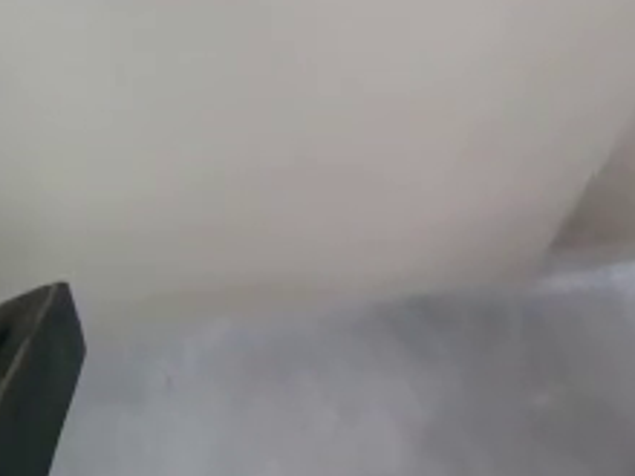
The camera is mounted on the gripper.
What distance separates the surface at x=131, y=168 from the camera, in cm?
I'd say 47.9 centimetres.
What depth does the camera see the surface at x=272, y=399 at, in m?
It's about 0.752 metres away.
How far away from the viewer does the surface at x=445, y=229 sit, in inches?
Close to 24.1 inches.
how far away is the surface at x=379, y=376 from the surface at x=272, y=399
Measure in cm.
Looks like 9.0 centimetres.
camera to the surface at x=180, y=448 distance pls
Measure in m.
Its depth is about 0.731 metres.
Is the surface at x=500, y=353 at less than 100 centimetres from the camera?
yes
